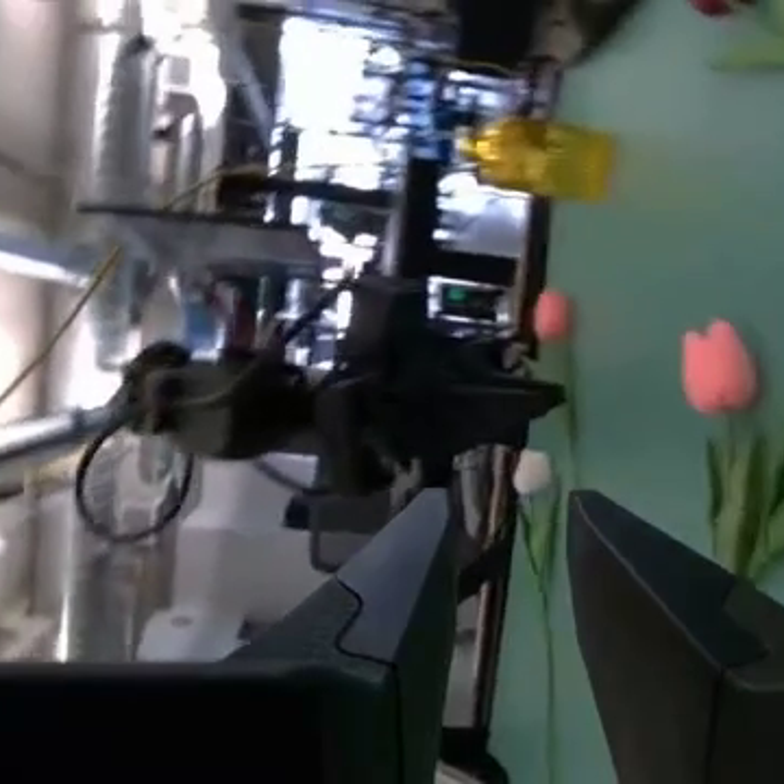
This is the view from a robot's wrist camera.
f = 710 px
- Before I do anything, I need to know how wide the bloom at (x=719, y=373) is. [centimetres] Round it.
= 3
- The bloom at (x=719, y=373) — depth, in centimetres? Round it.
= 34
